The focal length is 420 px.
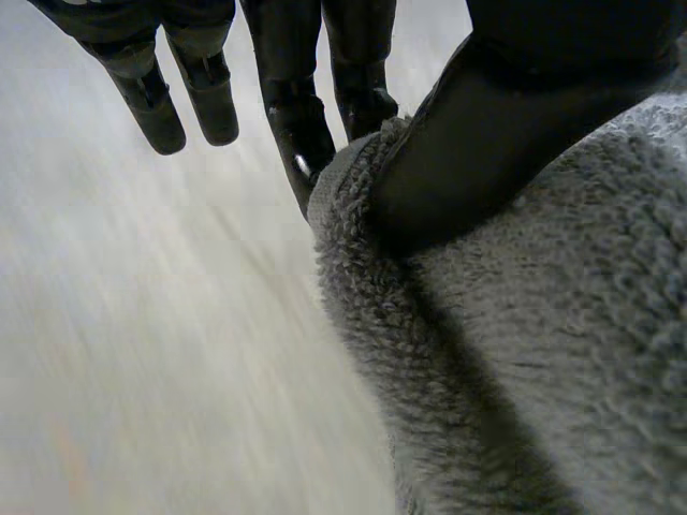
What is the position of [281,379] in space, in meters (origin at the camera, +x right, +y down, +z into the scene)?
(-0.089, 0.168, 0.600)

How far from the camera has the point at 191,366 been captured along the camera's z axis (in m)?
0.586

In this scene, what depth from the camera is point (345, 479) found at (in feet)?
1.842

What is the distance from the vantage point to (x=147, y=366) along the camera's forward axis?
0.578m

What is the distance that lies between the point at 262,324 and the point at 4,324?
0.353 m

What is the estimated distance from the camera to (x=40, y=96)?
0.678 m

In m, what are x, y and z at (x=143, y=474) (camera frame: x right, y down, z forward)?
(-0.255, 0.271, 0.528)

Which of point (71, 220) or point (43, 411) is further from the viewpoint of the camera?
point (71, 220)

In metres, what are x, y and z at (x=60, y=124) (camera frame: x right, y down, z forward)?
(-0.454, -0.218, 0.668)

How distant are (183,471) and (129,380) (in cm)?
14.2

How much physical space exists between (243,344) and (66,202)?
34.9 centimetres

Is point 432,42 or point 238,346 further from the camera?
point 432,42

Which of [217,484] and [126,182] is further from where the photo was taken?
[126,182]

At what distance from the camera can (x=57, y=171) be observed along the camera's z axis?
0.647m

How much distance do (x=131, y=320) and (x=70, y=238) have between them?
16.0 cm

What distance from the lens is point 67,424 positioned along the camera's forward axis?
0.540 metres

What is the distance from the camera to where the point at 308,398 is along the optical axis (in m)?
0.597

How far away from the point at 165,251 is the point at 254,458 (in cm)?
32.2

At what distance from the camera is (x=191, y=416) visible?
565 mm

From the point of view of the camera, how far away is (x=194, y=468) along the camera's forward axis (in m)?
0.540

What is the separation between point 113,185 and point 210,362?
0.316 metres
